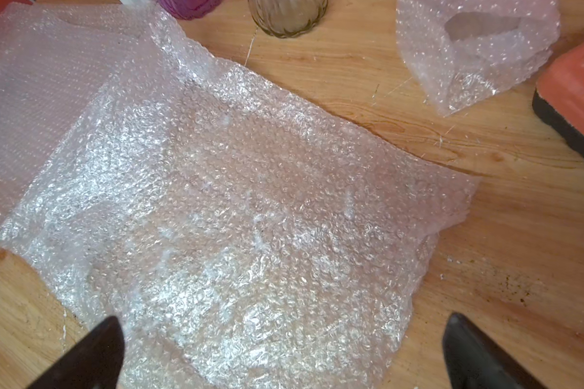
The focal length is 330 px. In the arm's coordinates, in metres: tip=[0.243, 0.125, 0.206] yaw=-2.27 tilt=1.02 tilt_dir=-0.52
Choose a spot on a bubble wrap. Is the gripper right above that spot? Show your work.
Bubble wrap: pixel (205, 210)
Where the gripper would land: (353, 346)
Offset right in the image ≈ -0.143 m
Offset up in the image ≈ 0.115 m
Image right, in the arm's axes = (cos(yaw), sin(yaw)) = (cos(-2.27), sin(-2.27)) = (-0.644, -0.765)
Image up, in the arm's axes = (-sin(yaw), cos(yaw)) = (0.765, -0.644)
Move = offset right × image right + offset up × image up = -0.143 × (-0.644, -0.765) + 0.115 × (0.765, -0.644) = (0.180, 0.035) m
Target = tip + move = (0.243, 0.125) + (0.180, 0.035) = (0.423, 0.160) m
Length of the move = √(0.180² + 0.035²) = 0.183 m
Lined up (within 0.02 m)? 0.183 ≥ 0.02, so no
